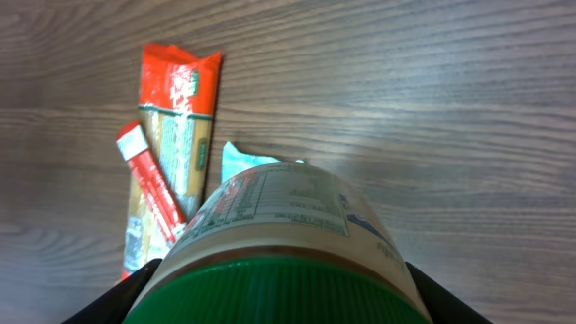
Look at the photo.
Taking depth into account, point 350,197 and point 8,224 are 54.8 centimeters apart.
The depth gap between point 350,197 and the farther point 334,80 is 19.7 centimeters.
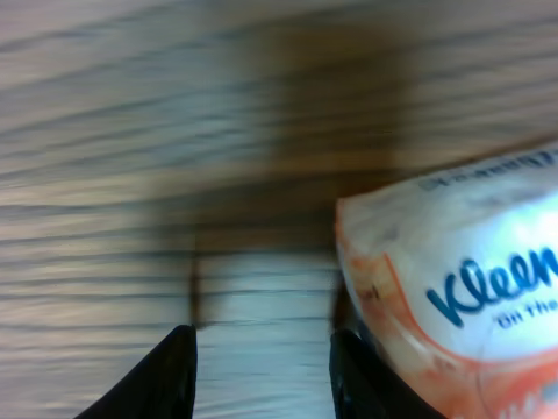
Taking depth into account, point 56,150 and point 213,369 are 7.1 centimeters apart.
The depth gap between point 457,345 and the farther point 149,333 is 2.8 centimeters.
